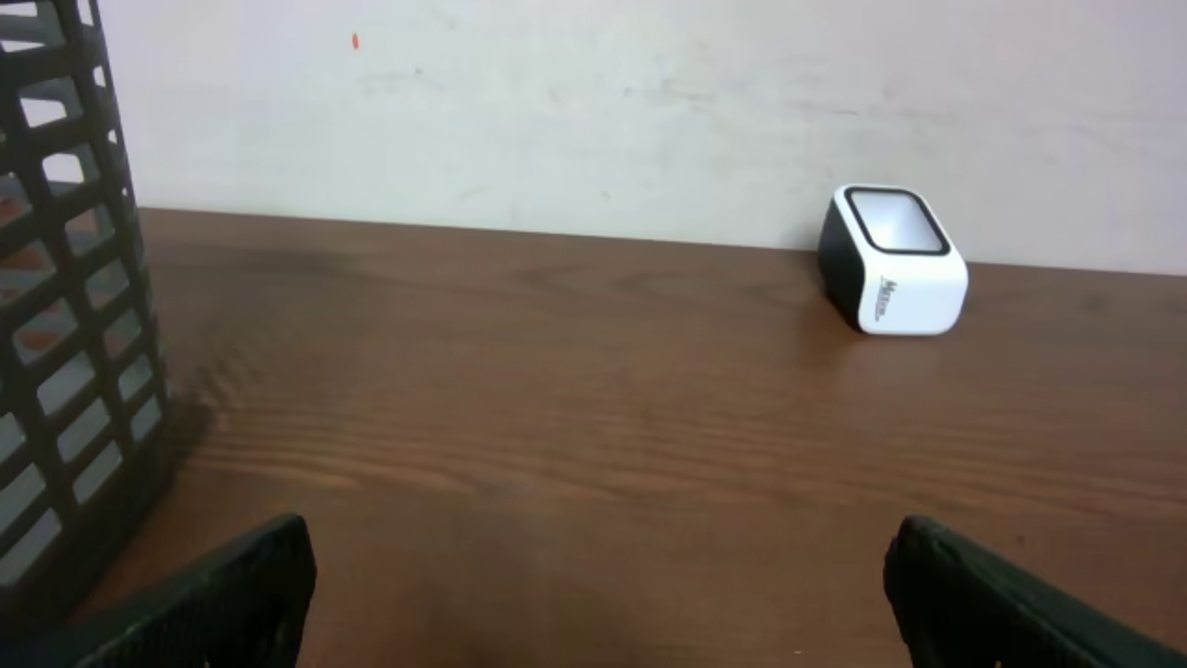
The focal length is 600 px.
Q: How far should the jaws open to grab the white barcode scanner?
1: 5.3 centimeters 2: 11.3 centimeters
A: 2
